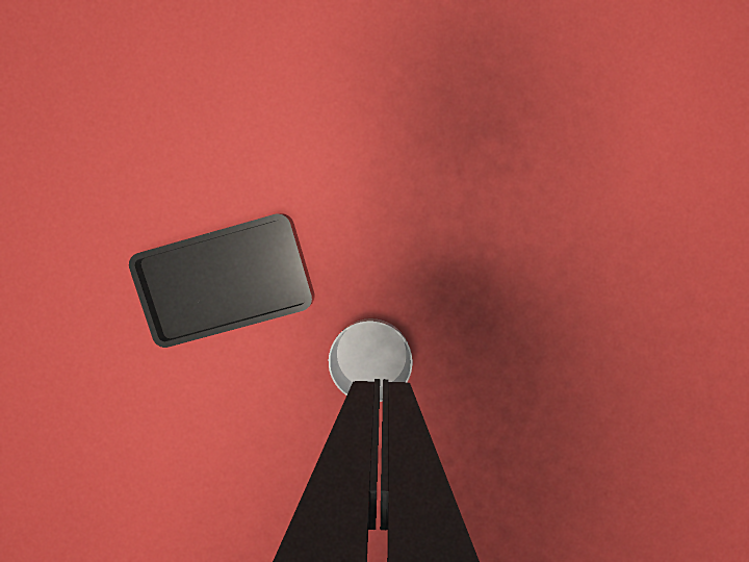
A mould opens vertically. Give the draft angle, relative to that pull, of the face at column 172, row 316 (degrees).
90°.
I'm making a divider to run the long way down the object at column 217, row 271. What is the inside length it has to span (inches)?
4 inches.
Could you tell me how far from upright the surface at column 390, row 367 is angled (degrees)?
90°.
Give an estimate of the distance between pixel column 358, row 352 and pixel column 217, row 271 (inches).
5 inches.
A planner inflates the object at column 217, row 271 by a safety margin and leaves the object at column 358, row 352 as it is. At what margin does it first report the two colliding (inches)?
1 inch.
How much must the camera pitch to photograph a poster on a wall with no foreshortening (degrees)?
82°.
